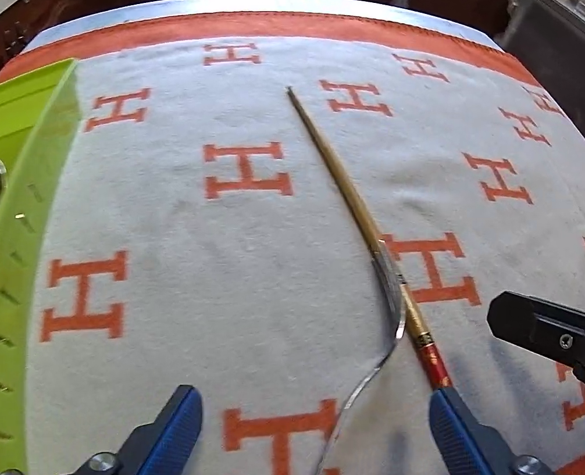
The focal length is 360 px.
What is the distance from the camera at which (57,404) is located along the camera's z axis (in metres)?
0.120

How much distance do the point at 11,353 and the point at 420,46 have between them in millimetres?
434

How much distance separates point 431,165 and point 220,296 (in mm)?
158

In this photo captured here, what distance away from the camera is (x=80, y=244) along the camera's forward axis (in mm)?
165

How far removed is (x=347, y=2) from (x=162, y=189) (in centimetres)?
40.2

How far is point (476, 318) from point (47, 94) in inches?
12.46

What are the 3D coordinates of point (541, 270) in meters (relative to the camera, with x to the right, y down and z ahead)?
(0.156, 0.014, 0.185)

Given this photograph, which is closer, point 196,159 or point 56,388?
point 56,388

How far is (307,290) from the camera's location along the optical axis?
16.2cm

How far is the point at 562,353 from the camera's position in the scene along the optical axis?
0.092 meters

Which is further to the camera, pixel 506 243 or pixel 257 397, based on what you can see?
pixel 506 243

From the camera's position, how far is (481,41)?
0.420 metres

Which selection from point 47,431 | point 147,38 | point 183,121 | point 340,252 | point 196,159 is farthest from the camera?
point 147,38

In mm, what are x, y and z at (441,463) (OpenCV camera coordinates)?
(64, 94, 120)

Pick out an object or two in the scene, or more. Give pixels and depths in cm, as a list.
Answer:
- metal fork [351, 398]: 13.5 cm
- green tray [17, 253]: 13.3 cm
- orange-and-cream cloth [209, 265]: 16.5 cm

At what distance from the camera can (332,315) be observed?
156 mm

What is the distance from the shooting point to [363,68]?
0.936ft

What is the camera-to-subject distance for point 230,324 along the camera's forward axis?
150mm
